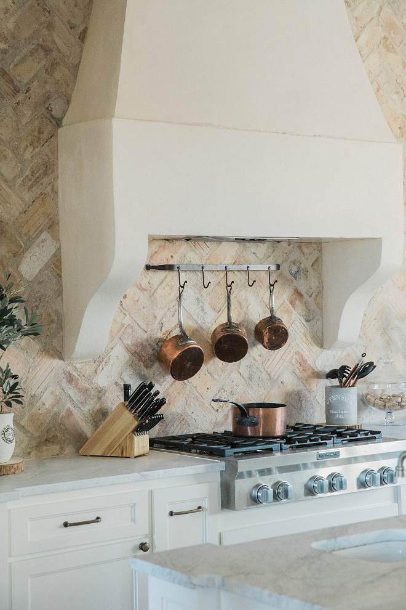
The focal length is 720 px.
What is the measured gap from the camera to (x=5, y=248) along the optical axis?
9.64 feet

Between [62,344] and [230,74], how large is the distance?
133 centimetres

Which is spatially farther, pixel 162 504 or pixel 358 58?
pixel 358 58

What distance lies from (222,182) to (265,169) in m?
0.23

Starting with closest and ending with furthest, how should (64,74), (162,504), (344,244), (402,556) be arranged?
(402,556)
(162,504)
(64,74)
(344,244)

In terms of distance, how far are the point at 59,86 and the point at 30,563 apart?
6.28 ft

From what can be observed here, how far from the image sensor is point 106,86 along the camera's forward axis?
2793 millimetres

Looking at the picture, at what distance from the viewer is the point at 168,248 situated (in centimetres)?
334

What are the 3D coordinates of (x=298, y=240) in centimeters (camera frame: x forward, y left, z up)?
(360, -47, 32)

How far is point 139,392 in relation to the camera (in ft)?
9.75

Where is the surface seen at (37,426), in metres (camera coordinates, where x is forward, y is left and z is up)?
(2.98, 0.68, -0.50)

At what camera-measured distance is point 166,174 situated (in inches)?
111

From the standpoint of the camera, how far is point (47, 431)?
3000 millimetres

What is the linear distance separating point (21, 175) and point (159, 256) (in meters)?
0.72

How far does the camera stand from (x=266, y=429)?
10.3 feet

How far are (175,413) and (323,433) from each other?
27.3 inches

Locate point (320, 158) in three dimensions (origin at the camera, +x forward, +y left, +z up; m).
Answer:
(3.20, -0.52, 0.65)

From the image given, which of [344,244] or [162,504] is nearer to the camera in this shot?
[162,504]

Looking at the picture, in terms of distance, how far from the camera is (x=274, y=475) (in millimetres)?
2822

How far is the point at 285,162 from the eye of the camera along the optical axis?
3.10 metres

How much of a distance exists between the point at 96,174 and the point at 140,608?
1.60 metres

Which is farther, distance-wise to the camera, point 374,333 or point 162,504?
point 374,333

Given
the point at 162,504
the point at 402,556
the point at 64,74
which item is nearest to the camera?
the point at 402,556
